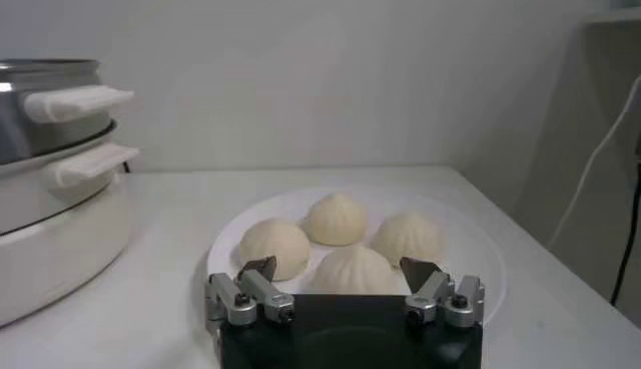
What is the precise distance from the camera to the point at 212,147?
27.13 inches

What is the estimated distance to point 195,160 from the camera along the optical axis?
27.53 inches

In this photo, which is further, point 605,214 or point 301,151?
point 605,214

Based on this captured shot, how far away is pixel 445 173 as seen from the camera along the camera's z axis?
68.3 centimetres

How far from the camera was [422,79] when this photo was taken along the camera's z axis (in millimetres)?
650

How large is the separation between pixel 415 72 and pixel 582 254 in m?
0.673

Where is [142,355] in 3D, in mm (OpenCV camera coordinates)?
(-160, 147, 289)

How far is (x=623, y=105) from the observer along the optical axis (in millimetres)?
696

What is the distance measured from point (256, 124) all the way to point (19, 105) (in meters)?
0.418

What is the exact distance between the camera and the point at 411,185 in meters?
0.631

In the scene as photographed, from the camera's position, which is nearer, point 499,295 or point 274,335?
point 274,335

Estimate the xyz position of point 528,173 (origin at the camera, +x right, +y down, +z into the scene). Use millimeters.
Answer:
(468, -33, 756)

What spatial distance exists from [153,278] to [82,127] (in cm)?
17.9

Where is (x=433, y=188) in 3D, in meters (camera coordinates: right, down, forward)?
(0.204, -0.001, 0.620)

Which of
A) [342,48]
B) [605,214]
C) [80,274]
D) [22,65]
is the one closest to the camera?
[22,65]

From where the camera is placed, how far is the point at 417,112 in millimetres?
679

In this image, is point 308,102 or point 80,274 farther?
point 308,102

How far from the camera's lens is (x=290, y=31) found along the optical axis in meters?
0.598

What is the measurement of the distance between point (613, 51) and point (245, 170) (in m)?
0.767

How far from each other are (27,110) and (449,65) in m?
0.635

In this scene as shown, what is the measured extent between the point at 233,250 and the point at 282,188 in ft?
0.843

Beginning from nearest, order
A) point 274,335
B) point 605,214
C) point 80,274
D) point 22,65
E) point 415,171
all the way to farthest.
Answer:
point 274,335
point 22,65
point 80,274
point 415,171
point 605,214

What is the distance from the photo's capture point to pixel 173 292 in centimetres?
36.2
